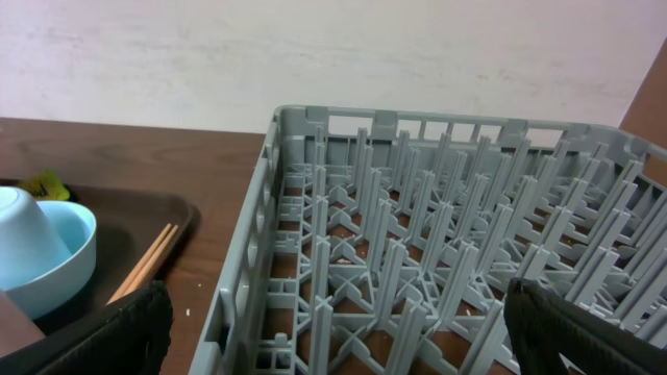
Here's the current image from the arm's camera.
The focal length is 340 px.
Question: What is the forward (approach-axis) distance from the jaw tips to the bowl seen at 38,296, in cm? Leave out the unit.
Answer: 11.9

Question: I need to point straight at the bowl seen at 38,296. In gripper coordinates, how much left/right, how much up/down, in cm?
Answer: left: 21.8, down: 10.6

